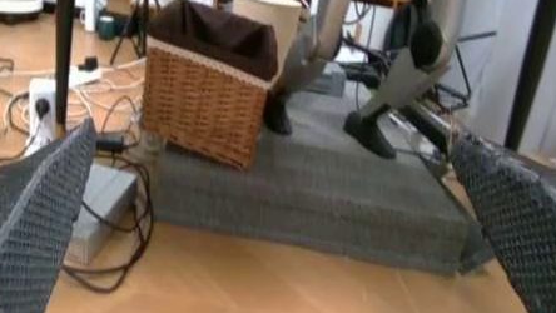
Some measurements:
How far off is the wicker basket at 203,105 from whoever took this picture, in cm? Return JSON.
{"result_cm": 99.2}
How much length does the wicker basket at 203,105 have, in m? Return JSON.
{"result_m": 0.289}
